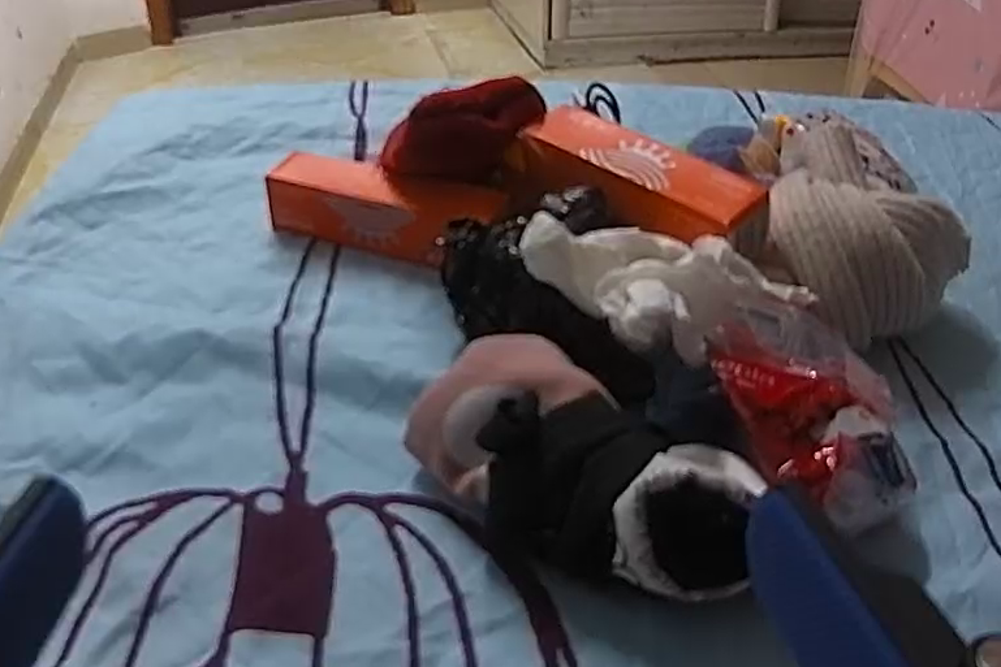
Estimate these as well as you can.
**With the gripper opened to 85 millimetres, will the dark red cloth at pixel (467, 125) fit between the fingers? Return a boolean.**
true

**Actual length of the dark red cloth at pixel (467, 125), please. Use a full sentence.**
The physical length of the dark red cloth at pixel (467, 125) comes to roughly 59 millimetres.

